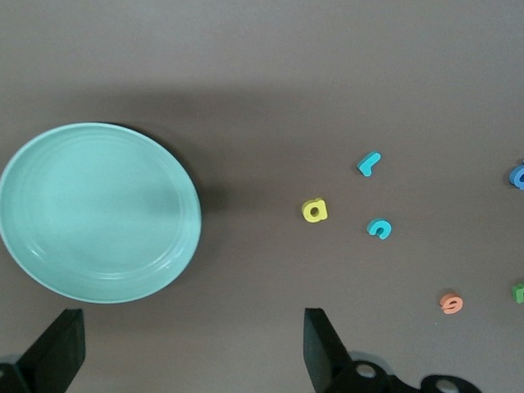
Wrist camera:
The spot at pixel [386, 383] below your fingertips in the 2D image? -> Yep.
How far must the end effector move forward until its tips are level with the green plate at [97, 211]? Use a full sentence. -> Projected onto the approach axis, the distance from the fingertips to the green plate at [97, 211] comes to 225 mm.
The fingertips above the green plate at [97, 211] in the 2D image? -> Nope.
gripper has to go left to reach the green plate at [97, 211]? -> Yep.
